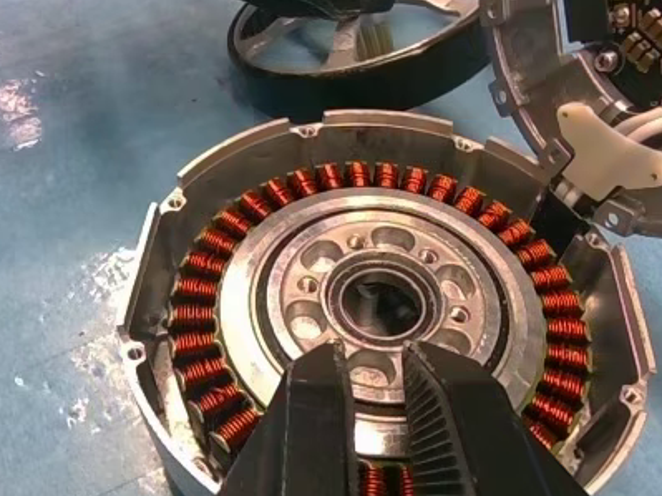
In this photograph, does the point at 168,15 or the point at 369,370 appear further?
the point at 168,15

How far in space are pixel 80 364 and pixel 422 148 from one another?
0.090 metres

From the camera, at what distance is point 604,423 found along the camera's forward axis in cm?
11.3

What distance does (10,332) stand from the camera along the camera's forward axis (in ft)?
0.474

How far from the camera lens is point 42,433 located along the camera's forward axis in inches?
5.13

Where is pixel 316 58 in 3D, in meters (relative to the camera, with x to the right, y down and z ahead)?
(-0.005, -0.058, 0.209)

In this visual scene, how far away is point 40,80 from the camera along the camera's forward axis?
0.657 ft

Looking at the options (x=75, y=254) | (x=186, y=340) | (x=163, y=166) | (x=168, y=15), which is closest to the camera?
(x=186, y=340)

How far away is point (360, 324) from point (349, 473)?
0.185ft

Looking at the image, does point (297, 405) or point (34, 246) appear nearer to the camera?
point (297, 405)

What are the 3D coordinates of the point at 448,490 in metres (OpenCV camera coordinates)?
(0.013, 0.027, 0.072)

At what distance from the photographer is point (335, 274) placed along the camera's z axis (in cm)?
12.6

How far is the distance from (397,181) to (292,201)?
0.081ft

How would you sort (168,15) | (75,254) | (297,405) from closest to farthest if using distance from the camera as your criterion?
(297,405) < (75,254) < (168,15)

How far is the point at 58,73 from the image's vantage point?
0.202 metres

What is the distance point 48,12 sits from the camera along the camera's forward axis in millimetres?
221

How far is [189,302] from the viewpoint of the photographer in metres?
0.122

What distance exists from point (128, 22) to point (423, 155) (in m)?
0.124

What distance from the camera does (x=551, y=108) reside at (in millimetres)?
137

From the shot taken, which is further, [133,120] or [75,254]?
[133,120]

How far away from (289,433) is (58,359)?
0.292ft

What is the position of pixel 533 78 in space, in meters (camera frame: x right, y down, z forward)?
(0.041, -0.034, 0.138)

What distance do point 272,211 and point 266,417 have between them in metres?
0.068
